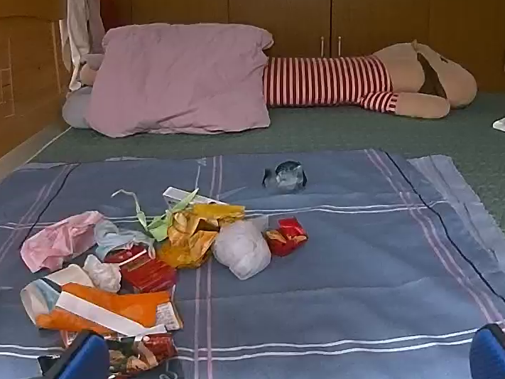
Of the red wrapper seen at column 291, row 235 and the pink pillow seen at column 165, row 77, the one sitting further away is the pink pillow.
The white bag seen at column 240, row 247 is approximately 6 centimeters in width.
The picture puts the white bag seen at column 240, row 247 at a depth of 54 centimeters.
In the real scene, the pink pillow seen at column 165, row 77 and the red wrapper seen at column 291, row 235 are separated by 73 centimeters, point to point.
